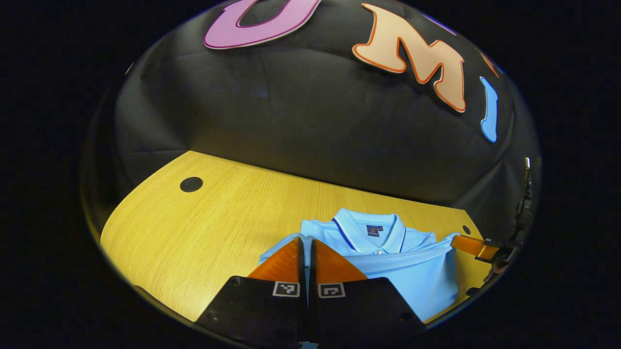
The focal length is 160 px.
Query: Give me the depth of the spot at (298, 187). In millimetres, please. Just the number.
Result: 341
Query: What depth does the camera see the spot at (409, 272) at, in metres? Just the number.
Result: 0.179
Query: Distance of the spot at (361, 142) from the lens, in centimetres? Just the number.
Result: 31.5
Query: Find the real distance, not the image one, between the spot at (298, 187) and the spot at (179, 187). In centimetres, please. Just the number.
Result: 26.3
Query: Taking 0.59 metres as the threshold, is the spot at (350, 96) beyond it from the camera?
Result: No
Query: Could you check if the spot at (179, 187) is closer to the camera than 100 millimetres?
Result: No
